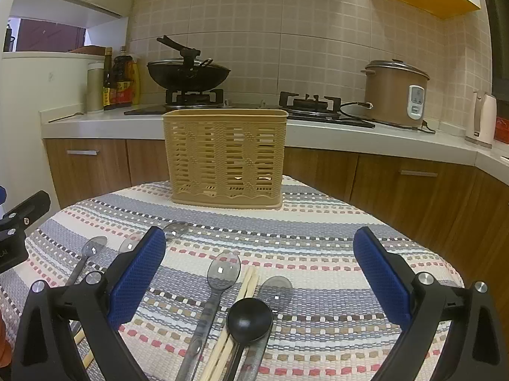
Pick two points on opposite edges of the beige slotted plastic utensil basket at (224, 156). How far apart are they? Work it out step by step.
Real size ≈ 17.9 cm
Edges: (167, 157), (283, 159)
Apparent size = sqrt((283 - 167)^2 + (159 - 157)^2) = 116 px
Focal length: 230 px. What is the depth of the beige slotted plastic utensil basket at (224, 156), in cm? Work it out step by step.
Depth = focal length * real size / apparent size = 230 * 17.9 / 116 = 35.5 cm
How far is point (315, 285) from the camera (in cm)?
21.2
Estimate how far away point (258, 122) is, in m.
0.313
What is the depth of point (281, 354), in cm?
13.9
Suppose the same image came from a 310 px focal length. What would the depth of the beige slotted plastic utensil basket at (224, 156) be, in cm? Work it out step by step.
Depth = focal length * real size / apparent size = 310 * 17.9 / 116 = 47.8 cm
